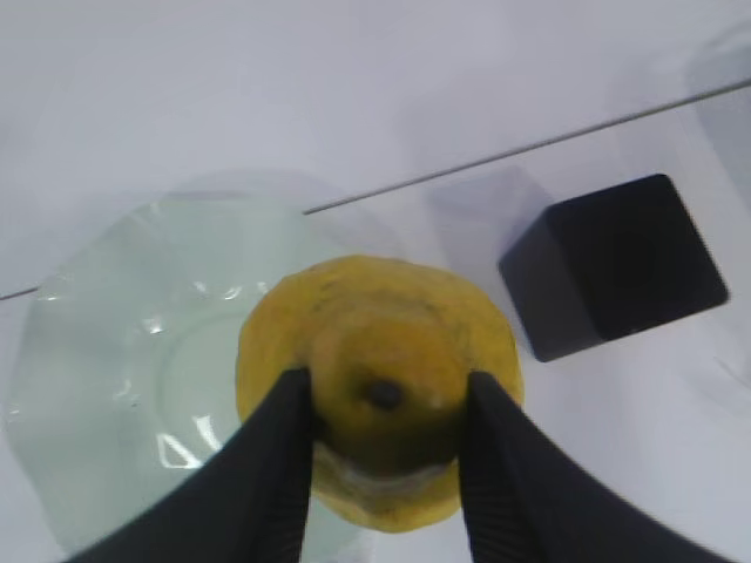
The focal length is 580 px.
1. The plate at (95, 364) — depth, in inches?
13.7
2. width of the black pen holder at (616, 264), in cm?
7.5
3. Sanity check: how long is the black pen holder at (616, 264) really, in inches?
4.6
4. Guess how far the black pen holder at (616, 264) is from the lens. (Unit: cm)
29.8
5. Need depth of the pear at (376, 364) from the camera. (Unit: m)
0.104
